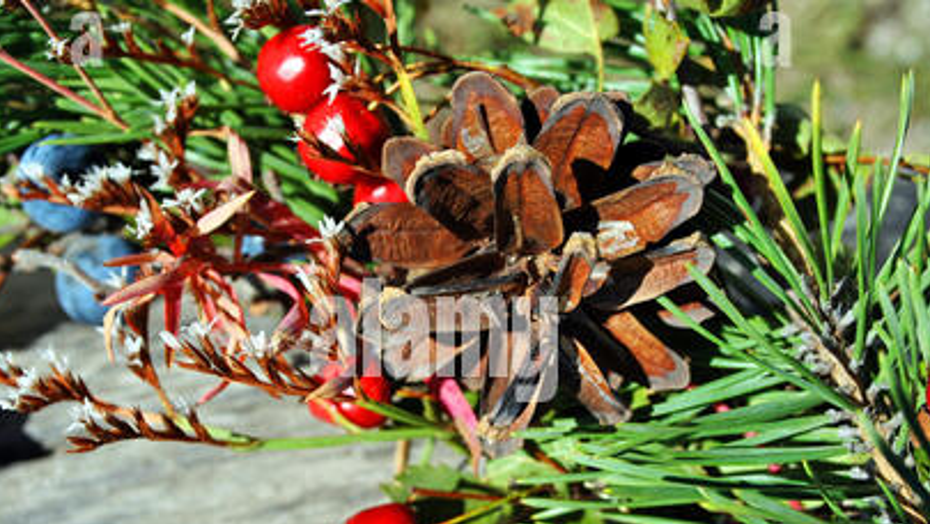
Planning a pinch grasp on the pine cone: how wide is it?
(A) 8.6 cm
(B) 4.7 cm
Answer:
B
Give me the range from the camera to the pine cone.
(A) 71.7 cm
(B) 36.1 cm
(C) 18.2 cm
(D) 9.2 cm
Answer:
C
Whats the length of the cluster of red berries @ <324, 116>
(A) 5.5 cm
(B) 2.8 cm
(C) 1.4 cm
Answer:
B
